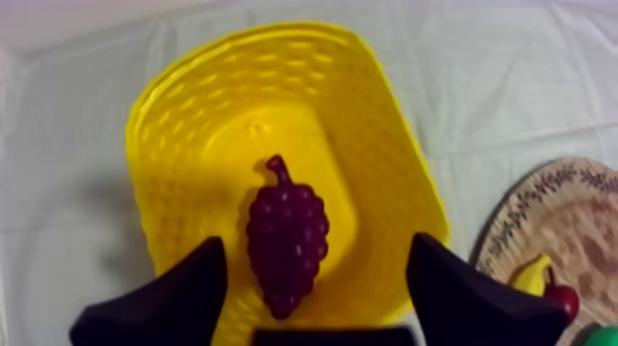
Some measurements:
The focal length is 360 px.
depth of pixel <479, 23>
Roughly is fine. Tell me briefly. From where the picture was taken, pixel <479, 23> is about 0.38 meters away.
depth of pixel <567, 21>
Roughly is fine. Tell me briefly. From where the picture was taken, pixel <567, 21> is about 0.39 meters away.
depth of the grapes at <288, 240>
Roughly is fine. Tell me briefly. From where the picture was taken, the grapes at <288, 240> is about 0.29 meters away.
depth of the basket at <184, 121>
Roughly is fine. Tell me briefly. From where the picture was taken, the basket at <184, 121> is about 0.30 meters away.
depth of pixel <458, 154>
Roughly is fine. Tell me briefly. From where the picture was taken, pixel <458, 154> is about 0.35 meters away.
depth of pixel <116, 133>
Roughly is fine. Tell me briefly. From where the picture was taken, pixel <116, 133> is about 0.35 meters away.
